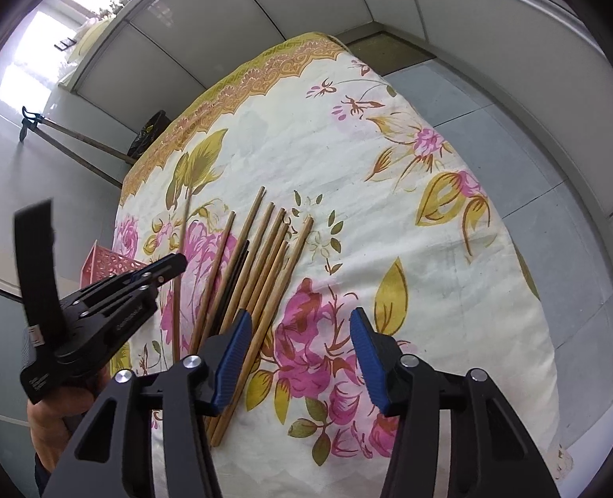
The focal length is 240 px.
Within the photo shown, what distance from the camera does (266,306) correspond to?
0.639ft

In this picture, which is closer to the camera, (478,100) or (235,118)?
(235,118)

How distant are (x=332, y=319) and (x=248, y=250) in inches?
4.30

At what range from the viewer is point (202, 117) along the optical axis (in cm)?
39.1

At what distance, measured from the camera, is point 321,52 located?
0.974 feet

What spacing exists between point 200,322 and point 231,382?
175 mm

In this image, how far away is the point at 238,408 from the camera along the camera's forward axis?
0.583 feet

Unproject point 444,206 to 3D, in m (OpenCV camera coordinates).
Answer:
(0.100, -0.031, 0.156)

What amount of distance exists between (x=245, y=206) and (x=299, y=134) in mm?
100

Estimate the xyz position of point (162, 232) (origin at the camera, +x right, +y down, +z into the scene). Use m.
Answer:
(-0.219, -0.026, 0.326)

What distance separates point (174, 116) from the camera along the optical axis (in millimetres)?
888

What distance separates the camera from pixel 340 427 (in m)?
0.137

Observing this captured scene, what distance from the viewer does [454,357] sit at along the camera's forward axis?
121mm

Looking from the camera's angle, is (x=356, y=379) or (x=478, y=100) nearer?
(x=356, y=379)

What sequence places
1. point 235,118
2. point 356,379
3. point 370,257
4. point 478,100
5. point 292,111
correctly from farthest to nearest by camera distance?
point 478,100, point 235,118, point 292,111, point 370,257, point 356,379

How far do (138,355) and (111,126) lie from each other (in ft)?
3.497

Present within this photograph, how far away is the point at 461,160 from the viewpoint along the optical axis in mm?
162

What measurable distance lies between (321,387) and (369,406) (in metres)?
0.038

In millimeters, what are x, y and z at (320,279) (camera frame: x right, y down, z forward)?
(11, 23, 184)

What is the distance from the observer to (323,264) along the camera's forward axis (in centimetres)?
18.8

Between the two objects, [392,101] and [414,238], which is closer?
[414,238]

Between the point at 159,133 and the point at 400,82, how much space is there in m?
0.865

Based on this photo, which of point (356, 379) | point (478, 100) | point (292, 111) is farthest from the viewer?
point (478, 100)
